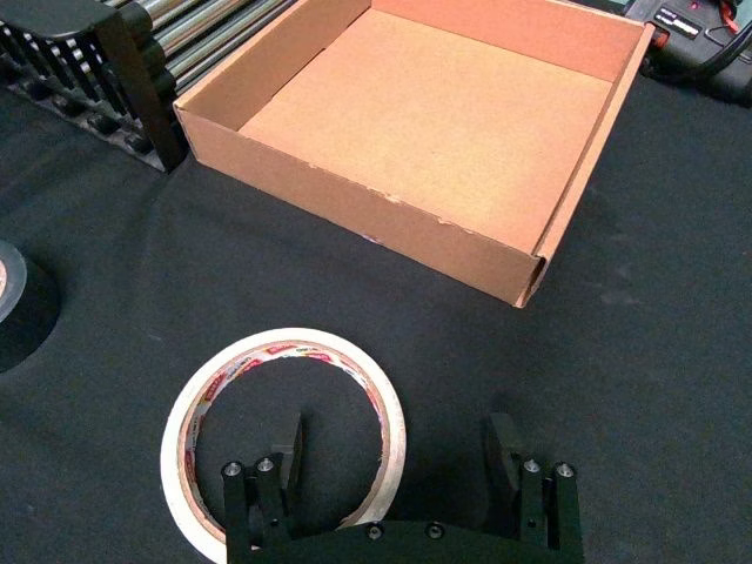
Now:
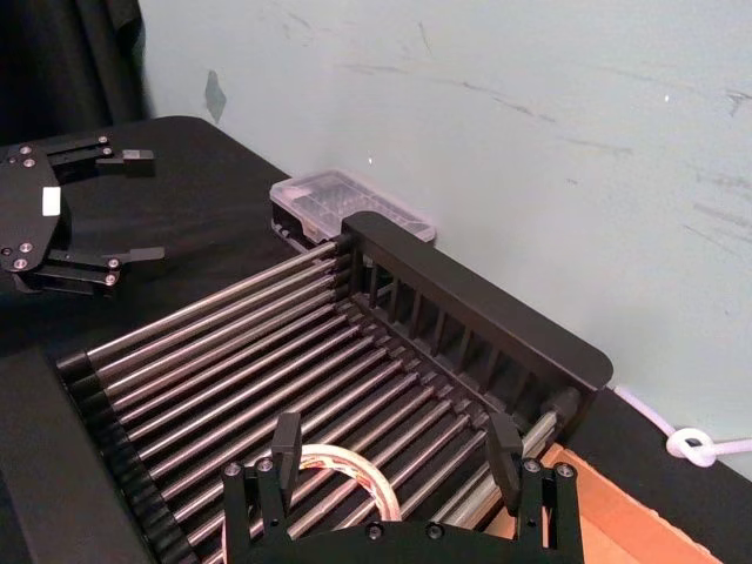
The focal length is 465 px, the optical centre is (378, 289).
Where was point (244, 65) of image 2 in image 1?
out of view
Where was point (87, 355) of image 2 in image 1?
out of view
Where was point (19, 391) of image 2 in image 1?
out of view
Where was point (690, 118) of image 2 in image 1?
out of view
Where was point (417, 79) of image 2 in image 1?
out of view
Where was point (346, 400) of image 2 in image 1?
out of view
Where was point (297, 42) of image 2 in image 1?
out of view
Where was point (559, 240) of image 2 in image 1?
out of view
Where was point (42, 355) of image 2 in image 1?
out of view
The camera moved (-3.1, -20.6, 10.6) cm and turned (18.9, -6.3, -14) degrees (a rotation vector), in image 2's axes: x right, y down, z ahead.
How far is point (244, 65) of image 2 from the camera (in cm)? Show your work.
Match in image 1: out of view, so can't triangulate
Estimated depth ≈ 58.3 cm
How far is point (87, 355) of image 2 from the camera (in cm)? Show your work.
Match in image 1: out of view, so can't triangulate
Estimated depth ≈ 25.4 cm
